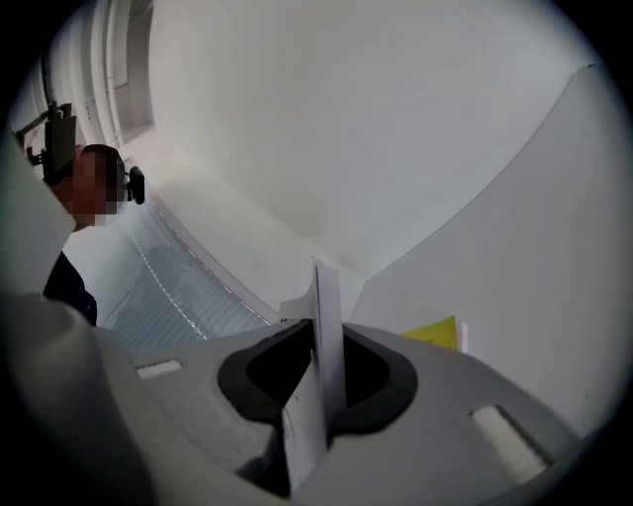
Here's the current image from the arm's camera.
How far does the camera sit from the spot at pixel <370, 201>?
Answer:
0.341 m
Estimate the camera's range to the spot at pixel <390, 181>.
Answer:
0.292 m
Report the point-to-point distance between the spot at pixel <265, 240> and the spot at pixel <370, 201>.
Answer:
0.351 m
